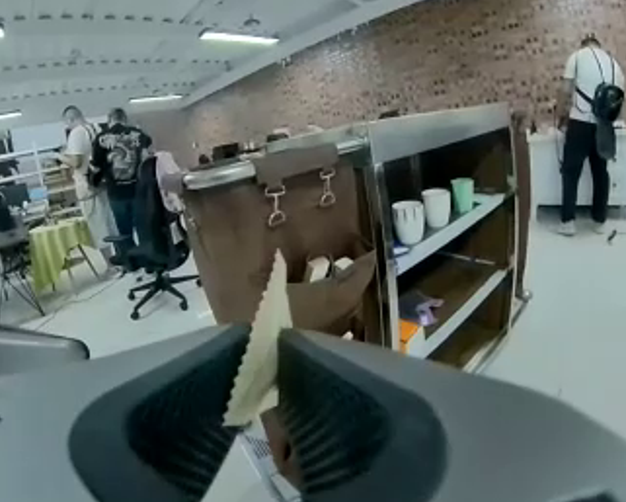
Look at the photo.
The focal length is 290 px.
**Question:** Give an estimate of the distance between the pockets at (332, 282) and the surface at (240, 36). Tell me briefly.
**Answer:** It comes to 3.69m.

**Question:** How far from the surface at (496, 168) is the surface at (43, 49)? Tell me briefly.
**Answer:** About 4.76m, straight-line.

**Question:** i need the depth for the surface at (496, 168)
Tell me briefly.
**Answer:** The camera is 0.98m from the surface at (496, 168).

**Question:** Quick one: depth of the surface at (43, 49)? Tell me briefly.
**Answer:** It's about 2.20m away.

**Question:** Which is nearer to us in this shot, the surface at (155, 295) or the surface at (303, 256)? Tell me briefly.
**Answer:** The surface at (303, 256) is the nearer one.

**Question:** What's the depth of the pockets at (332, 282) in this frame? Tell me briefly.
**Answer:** Maybe 0.48m.

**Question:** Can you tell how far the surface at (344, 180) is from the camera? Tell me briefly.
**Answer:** Somewhere near 0.52m.

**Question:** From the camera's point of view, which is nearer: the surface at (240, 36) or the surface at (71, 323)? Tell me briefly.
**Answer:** Should be the surface at (71, 323).

